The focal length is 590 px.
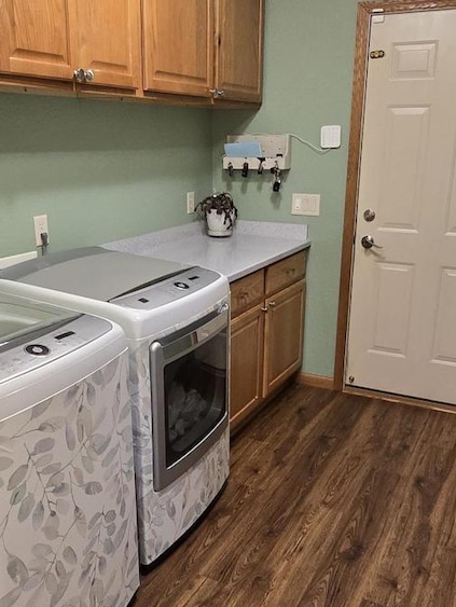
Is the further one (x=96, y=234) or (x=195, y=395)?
(x=96, y=234)

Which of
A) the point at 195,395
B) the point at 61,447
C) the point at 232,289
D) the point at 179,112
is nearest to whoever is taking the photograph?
the point at 61,447

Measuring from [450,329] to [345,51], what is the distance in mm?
1551

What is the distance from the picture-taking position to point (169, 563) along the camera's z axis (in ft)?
6.78

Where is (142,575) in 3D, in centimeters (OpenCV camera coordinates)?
(-30, 94, 200)

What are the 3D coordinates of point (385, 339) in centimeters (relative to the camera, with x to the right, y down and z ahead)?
(89, 20, 331)

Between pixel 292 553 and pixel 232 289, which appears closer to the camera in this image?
pixel 292 553

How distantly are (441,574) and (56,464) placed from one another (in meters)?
1.45

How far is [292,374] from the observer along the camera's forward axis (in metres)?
3.47

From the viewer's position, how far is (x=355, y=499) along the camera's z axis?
2.46m

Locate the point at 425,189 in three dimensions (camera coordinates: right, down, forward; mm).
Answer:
(1013, -585, 3049)

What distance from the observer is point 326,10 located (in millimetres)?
3072

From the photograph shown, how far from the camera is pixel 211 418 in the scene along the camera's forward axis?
223 cm

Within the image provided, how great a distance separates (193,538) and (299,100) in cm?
230

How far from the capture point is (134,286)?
198cm

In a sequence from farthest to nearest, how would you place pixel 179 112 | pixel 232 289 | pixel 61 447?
pixel 179 112, pixel 232 289, pixel 61 447

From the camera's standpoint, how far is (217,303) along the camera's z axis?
2.14 m

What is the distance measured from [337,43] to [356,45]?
0.10 meters

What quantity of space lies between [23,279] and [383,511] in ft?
5.49

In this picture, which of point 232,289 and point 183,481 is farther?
point 232,289

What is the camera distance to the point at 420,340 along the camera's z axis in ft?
10.6

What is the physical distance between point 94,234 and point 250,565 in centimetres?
151

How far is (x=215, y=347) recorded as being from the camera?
86.6 inches
